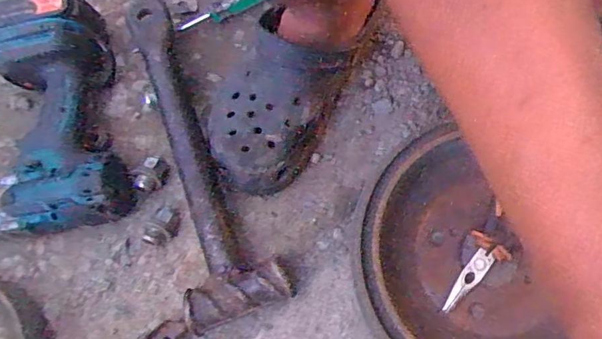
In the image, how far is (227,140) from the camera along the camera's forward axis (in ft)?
1.604

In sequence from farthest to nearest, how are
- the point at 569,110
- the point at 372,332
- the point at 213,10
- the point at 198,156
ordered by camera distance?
the point at 213,10 > the point at 198,156 > the point at 372,332 > the point at 569,110

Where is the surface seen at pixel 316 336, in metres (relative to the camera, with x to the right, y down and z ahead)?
(0.016, 0.145, 0.460)

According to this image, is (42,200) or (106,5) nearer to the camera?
(42,200)

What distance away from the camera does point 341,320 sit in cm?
46.0

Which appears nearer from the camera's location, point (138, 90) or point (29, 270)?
point (29, 270)

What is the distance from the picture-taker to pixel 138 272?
51.3 cm

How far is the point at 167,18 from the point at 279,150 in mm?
214

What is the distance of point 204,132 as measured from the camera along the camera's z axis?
509 millimetres

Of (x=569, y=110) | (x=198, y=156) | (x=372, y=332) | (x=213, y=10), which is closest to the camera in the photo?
(x=569, y=110)

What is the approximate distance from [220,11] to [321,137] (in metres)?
0.194

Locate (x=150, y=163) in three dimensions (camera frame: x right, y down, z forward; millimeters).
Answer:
(-148, -7, 528)

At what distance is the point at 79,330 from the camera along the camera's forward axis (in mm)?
497

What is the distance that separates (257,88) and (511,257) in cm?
28.5

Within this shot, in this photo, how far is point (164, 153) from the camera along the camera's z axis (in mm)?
539

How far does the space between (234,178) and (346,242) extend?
0.398ft

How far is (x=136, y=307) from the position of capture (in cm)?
50.1

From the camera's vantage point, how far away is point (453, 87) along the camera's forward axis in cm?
21.5

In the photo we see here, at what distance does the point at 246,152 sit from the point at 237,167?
17 millimetres

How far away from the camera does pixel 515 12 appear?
199mm

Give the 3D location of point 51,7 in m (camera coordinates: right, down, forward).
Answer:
(-0.259, -0.171, 0.551)

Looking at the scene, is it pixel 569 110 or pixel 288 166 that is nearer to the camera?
pixel 569 110

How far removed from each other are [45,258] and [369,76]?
369 mm
